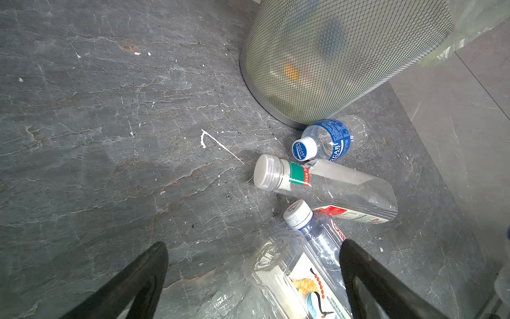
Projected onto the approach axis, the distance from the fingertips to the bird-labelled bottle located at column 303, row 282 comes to 1.0 in.
